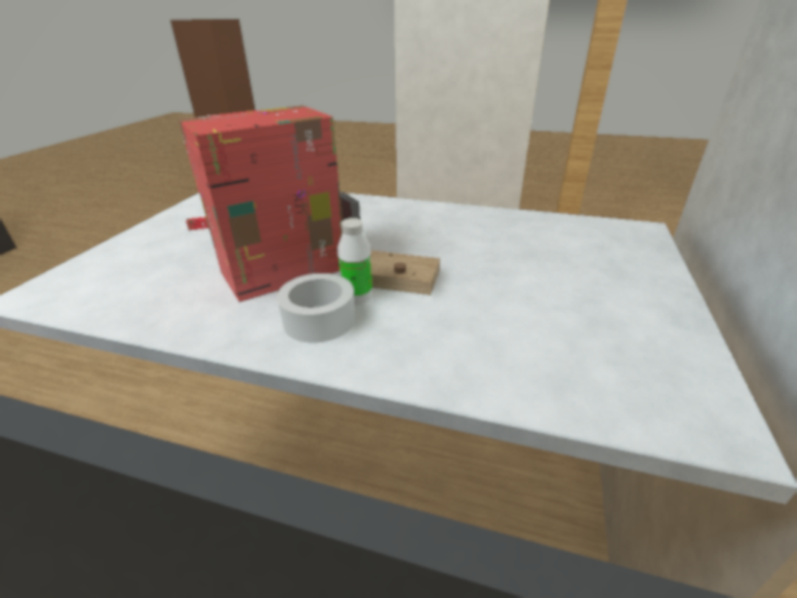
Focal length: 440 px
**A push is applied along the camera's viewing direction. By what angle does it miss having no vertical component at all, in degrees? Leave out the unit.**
33

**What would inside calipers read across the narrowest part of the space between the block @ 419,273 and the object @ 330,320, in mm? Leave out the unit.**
51

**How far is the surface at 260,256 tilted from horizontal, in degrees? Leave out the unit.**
90

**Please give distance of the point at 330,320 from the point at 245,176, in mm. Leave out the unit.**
229

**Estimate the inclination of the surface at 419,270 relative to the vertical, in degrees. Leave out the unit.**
90

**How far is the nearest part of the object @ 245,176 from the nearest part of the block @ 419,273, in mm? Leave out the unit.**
9

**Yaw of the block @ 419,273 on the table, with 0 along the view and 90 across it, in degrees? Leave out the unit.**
74

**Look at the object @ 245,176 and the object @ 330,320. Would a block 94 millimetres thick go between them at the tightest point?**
no

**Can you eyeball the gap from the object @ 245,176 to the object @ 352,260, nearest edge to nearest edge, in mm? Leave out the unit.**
61

